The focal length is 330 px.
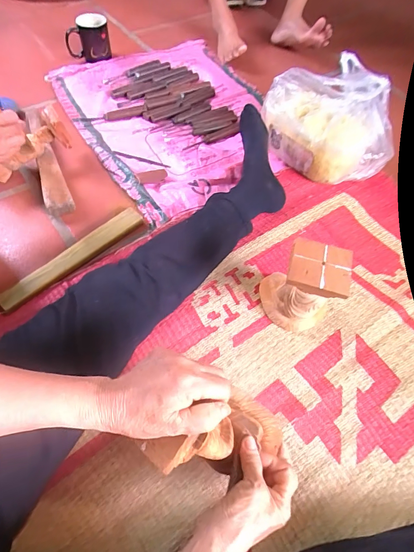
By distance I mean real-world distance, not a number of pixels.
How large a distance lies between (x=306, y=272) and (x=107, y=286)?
0.263m

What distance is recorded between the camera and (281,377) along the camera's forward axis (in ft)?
1.696

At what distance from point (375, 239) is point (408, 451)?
1.238ft

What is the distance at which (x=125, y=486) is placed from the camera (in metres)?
0.432

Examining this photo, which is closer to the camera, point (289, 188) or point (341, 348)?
point (341, 348)

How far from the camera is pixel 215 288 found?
0.583 metres

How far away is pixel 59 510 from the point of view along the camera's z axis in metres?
0.417

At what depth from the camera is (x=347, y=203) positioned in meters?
0.693

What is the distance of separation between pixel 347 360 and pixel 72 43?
3.355 ft

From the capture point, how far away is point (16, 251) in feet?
2.022

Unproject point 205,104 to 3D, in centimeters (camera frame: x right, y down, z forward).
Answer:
(-0.3, -43.8, 85.2)

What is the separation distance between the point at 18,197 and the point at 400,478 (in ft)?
2.687

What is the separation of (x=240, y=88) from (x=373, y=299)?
0.657m

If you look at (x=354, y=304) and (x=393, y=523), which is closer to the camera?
(x=393, y=523)

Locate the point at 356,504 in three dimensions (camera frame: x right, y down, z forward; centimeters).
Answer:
(19.5, 30.0, 43.7)

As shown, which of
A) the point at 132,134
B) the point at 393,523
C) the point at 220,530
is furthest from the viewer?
the point at 132,134

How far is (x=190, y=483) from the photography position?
0.440 m

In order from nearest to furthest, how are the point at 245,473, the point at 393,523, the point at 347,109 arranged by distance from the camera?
1. the point at 245,473
2. the point at 393,523
3. the point at 347,109

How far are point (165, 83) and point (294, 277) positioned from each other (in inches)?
28.84

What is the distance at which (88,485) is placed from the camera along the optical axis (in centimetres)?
43.3

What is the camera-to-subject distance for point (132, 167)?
2.412ft

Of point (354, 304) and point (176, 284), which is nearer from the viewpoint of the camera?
point (176, 284)

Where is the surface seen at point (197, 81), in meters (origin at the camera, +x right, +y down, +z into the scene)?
(-0.026, -0.521, 0.895)
